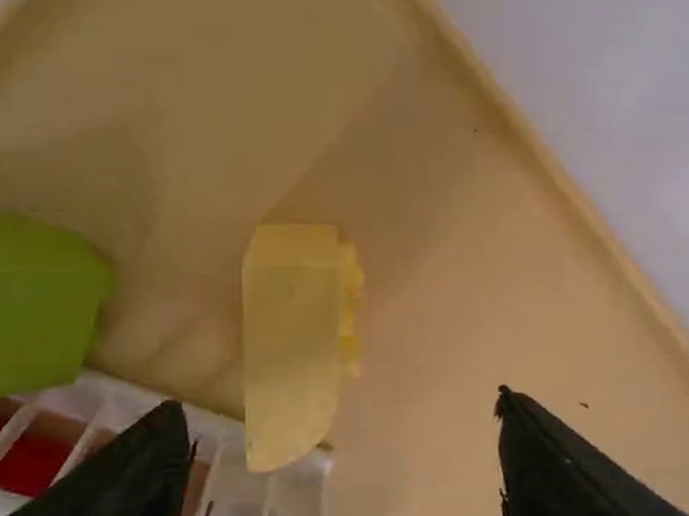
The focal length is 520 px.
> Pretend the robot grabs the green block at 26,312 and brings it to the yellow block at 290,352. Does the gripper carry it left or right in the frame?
Right.
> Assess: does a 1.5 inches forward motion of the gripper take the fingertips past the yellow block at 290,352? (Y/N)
Y.
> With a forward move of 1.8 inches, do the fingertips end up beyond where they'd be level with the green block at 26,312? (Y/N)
Y.
